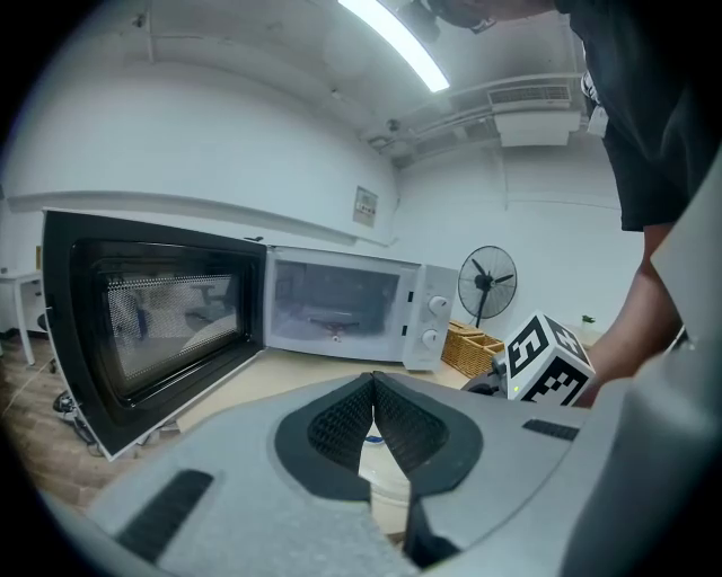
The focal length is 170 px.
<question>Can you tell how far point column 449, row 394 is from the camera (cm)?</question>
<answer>Approx. 7.3 centimetres.</answer>
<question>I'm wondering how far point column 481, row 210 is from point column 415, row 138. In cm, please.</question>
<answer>Approx. 147.4 centimetres.</answer>
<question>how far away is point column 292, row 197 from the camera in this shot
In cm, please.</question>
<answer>Approx. 174.8 centimetres.</answer>
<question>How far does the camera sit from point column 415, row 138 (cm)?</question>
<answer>Approx. 203.4 centimetres.</answer>
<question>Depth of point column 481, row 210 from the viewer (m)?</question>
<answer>Approx. 1.920 metres.</answer>
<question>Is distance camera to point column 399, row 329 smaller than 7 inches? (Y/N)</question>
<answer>N.</answer>
